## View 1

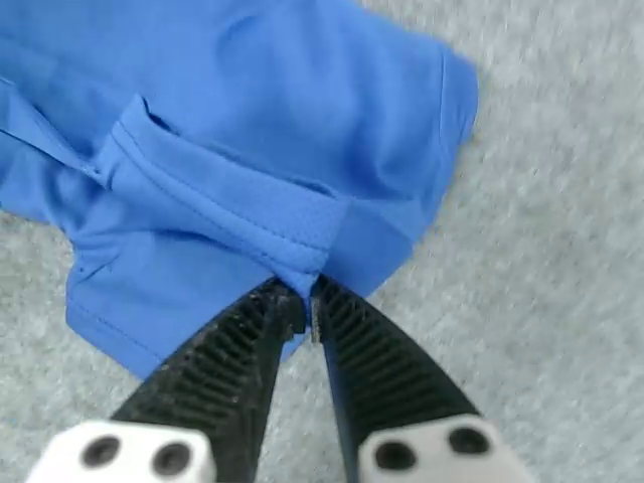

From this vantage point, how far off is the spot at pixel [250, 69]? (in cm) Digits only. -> 22.8
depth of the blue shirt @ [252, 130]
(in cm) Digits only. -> 22.9
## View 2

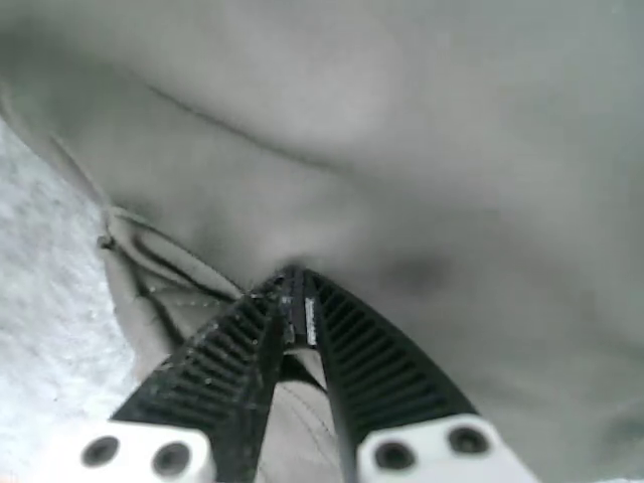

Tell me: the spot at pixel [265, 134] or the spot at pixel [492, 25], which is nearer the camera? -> spot at pixel [492, 25]
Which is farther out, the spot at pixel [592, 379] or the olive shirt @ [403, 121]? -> spot at pixel [592, 379]
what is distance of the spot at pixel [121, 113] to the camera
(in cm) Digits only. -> 11.7
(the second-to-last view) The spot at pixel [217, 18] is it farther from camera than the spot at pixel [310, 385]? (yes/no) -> no
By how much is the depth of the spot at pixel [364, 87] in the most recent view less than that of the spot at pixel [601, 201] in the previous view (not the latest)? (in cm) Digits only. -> 17.8
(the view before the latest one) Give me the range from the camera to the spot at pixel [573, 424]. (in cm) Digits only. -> 30.4
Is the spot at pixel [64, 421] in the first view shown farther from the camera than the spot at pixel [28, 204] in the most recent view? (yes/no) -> yes
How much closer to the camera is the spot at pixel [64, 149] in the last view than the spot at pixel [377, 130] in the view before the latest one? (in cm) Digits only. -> 11.2
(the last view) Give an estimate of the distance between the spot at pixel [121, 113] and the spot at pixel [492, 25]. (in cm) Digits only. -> 9.0
